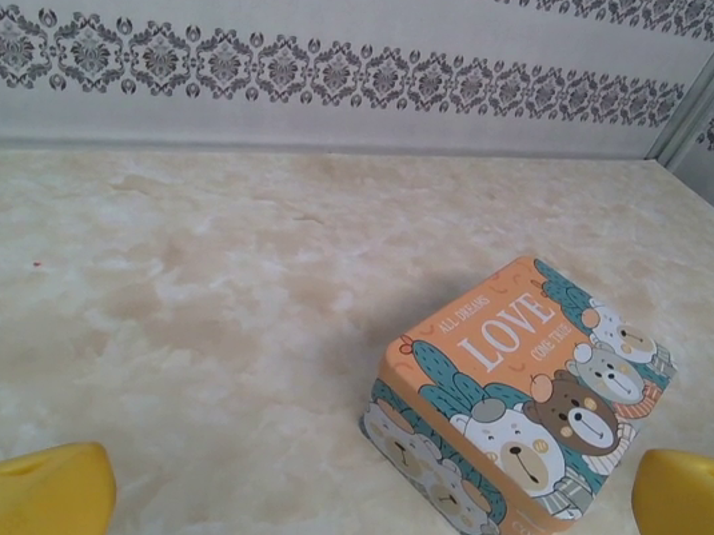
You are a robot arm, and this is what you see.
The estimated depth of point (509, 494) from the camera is 25 centimeters.
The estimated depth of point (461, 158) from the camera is 65 centimeters.
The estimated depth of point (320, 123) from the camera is 61 centimeters.
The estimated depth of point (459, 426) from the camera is 26 centimeters.
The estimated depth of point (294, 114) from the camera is 59 centimeters.
